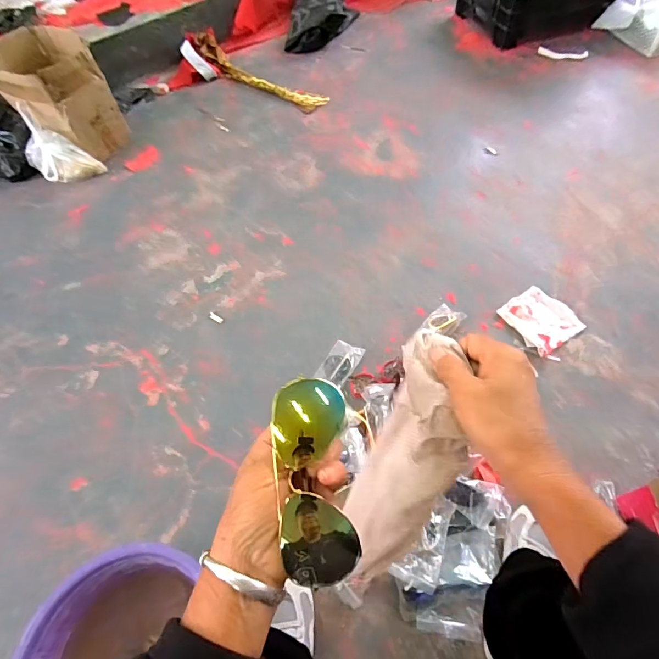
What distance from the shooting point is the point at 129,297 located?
1043 millimetres

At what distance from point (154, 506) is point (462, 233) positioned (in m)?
0.944

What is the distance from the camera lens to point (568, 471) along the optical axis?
0.830 ft

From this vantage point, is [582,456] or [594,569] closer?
[594,569]

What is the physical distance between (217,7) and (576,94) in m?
1.503

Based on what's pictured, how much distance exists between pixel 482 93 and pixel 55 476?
1.661 meters

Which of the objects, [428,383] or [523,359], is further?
[428,383]

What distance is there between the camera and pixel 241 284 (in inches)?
41.34

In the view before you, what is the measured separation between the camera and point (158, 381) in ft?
2.946

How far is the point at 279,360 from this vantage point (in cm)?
93.7

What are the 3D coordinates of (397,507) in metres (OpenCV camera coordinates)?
(0.063, 0.165, 0.378)

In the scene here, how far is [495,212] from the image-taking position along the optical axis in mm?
1091

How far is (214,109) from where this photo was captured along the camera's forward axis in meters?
1.540

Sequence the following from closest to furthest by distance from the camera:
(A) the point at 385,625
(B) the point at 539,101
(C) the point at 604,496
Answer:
(A) the point at 385,625
(C) the point at 604,496
(B) the point at 539,101

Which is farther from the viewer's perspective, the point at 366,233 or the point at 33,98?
the point at 33,98

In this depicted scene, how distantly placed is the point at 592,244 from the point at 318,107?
103.1 centimetres

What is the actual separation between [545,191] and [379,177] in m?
0.466

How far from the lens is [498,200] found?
1.117m

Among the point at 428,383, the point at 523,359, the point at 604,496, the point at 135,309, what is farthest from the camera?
the point at 135,309

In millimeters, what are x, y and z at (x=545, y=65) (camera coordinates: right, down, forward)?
(808, -986, 1525)

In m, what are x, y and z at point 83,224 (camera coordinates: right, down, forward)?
(-0.735, -0.313, 1.221)

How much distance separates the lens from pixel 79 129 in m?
1.326

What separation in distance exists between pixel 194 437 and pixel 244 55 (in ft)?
5.497
